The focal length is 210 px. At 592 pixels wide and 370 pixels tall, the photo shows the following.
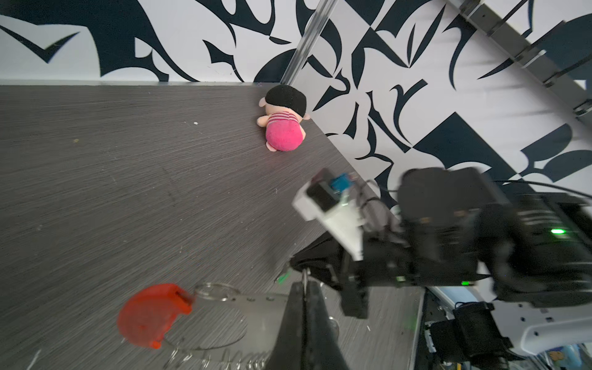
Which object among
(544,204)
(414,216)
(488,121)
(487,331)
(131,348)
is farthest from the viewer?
(488,121)

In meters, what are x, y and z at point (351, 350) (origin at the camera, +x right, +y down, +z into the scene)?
(0.079, 0.267, 0.341)

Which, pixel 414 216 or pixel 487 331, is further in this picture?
pixel 487 331

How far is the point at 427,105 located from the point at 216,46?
0.577 m

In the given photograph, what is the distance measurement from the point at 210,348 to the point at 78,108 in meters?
0.385

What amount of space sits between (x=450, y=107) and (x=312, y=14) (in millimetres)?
483

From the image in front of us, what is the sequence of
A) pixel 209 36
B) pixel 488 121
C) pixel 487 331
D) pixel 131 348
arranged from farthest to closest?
pixel 488 121
pixel 209 36
pixel 487 331
pixel 131 348

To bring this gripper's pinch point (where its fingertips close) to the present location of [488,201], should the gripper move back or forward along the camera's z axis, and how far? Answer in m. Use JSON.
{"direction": "forward", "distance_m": 0.048}

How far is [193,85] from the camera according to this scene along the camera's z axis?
0.497 metres

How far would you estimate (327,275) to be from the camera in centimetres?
27.0

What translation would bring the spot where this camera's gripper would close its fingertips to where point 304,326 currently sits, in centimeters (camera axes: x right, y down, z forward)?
(0.1, -0.3, -2.4)

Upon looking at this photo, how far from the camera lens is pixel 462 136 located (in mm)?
560

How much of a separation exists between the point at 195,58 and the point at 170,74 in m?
0.067

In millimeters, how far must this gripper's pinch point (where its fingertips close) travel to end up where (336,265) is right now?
153

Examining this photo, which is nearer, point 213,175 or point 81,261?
point 81,261

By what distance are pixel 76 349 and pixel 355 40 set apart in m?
0.792

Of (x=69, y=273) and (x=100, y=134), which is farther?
(x=100, y=134)

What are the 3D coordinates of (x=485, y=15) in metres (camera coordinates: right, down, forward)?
(0.397, -0.330, 0.449)

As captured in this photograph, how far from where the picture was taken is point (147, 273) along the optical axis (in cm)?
25.6

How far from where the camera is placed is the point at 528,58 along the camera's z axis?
16.98 inches

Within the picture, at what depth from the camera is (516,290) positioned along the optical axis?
0.172 metres

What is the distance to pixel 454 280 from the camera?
0.194 m

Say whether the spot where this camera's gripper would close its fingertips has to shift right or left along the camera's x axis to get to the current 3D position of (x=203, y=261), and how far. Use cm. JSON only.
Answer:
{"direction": "left", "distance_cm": 14.3}

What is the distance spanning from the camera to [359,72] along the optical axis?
2.151 feet

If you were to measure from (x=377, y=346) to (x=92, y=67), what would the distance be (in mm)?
692

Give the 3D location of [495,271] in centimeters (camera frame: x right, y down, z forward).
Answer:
(16.2, 7.5, 17.5)

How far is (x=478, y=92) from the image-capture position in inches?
20.30
